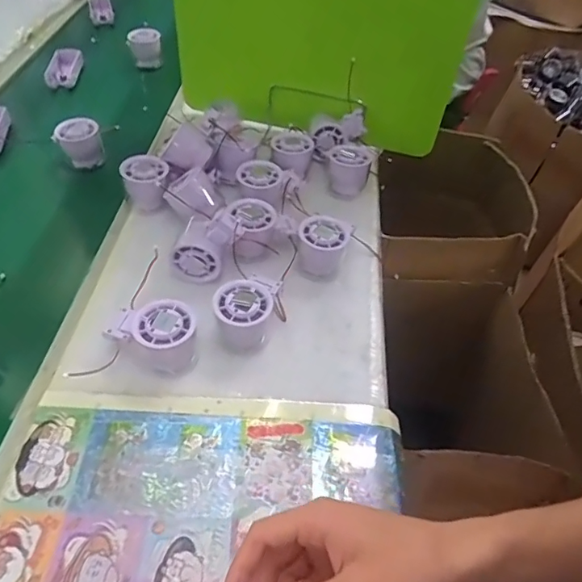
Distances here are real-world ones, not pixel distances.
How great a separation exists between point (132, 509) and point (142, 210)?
364 mm

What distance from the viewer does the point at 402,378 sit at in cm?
89.4

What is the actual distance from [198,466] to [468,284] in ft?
1.988

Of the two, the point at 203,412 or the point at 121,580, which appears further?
the point at 203,412

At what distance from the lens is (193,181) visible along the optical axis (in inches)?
24.00

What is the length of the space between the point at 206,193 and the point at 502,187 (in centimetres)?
77.7

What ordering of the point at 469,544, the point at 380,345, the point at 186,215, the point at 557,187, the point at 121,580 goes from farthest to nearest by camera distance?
the point at 557,187, the point at 186,215, the point at 380,345, the point at 121,580, the point at 469,544

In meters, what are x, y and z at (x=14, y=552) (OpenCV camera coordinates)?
(-0.209, 0.198, 0.374)

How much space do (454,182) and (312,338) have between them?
2.520 feet

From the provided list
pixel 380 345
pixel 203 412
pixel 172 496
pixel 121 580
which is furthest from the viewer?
pixel 380 345

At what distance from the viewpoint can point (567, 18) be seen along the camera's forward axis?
1.407m

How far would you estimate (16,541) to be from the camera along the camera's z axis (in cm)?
37.9

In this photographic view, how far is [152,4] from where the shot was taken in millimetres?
1355

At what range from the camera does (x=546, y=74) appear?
1282 mm

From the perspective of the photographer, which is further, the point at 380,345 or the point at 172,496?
the point at 380,345

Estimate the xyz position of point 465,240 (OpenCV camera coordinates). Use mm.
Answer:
(298, -87, 854)

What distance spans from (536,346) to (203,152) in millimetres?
582

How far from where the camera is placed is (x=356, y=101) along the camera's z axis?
70.8 centimetres

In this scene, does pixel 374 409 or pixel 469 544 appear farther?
pixel 374 409

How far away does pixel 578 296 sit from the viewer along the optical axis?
3.279ft

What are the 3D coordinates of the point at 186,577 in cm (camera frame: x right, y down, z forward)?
(-7.9, 21.6, 37.3)

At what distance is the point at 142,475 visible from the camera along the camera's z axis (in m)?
0.421

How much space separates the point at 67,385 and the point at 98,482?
10.3cm
